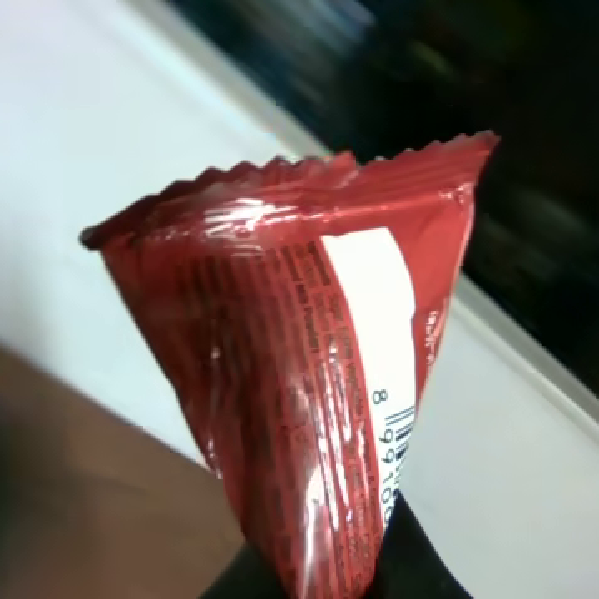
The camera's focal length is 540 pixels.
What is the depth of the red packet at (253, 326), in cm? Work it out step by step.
Real size ~ 4.0 cm
Edge pixels: (119, 289), (426, 375)
Size in pixels = sqrt((426 - 119)**2 + (375 - 289)**2) = 319 px
Depth = focal length * real size / size in pixels = 540 * 4.0 / 319 = 6.8 cm
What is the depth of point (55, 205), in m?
0.492
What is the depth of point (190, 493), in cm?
63.4
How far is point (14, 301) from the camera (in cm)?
54.5
